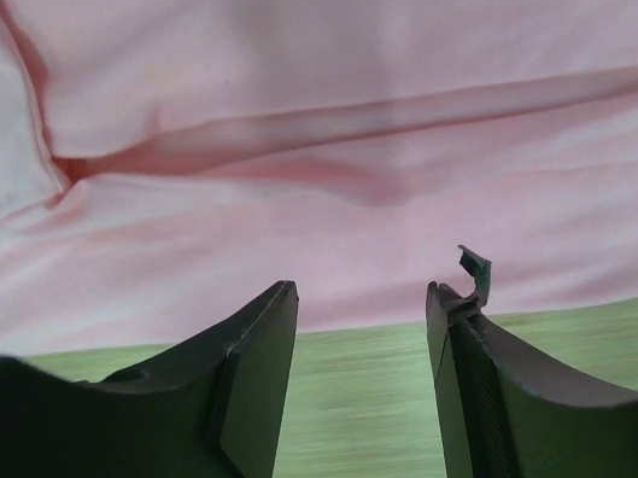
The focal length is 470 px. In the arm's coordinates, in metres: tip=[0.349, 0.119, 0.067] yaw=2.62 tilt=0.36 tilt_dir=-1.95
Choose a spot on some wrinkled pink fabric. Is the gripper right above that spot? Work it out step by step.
Wrinkled pink fabric: pixel (343, 69)
Spot straight below the gripper: (368, 215)
Error right in the picture ≈ -0.009 m
Error up in the picture ≈ 0.060 m
Picture right, in the arm's axes = (cos(yaw), sin(yaw)) = (cos(2.62), sin(2.62)) = (-0.867, 0.498)
Picture up, in the arm's axes = (-sin(yaw), cos(yaw)) = (-0.498, -0.867)
Move = error right × picture right + error up × picture up = -0.009 × (-0.867, 0.498) + 0.060 × (-0.498, -0.867) = (-0.022, -0.057) m
New position = tip + move = (0.349, 0.119) + (-0.022, -0.057) = (0.327, 0.062) m
Length of the move = √((-0.022)² + (-0.057)²) = 0.061 m
Lined up (within 0.02 m)? 0.061 ≥ 0.02, so no
